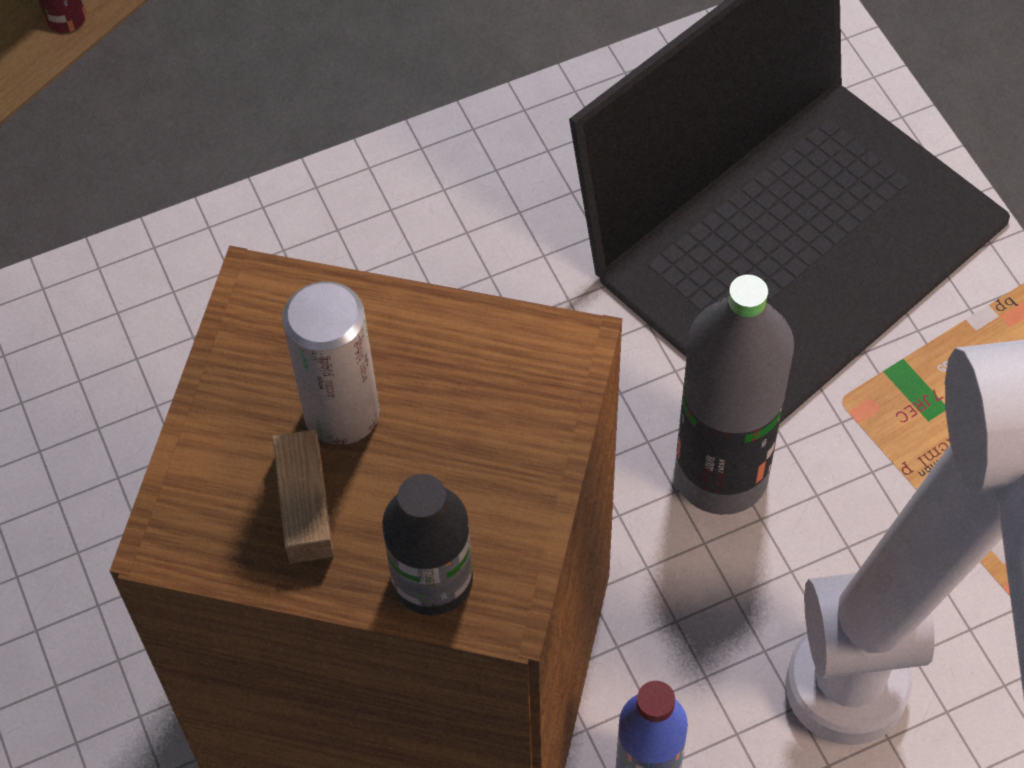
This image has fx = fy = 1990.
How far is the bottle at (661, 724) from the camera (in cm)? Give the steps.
Physical size ≈ 5.4 cm
Edge pixels: (619, 724), (687, 724)
Apparent size = 687 - 619 = 68 px
Depth = focal length * physical size / apparent size = 1990 * 5.4 / 68 = 158.0 cm
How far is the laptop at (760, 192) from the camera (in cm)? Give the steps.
Physical size ≈ 35.3 cm
Edge pixels: (652, 56), (877, 338)
Apparent size = sqrt((877 - 652)^2 + (338 - 56)^2) = 361 px
Depth = focal length * physical size / apparent size = 1990 * 35.3 / 361 = 194.6 cm
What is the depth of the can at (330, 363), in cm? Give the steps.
Physical size ≈ 5.1 cm
Edge pixels: (293, 369), (370, 357)
Apparent size = sqrt((370 - 293)^2 + (369 - 357)^2) = 78 px
Depth = focal length * physical size / apparent size = 1990 * 5.1 / 78 = 130.1 cm
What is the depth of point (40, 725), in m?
1.750
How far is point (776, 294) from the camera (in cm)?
194.8
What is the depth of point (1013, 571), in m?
1.082
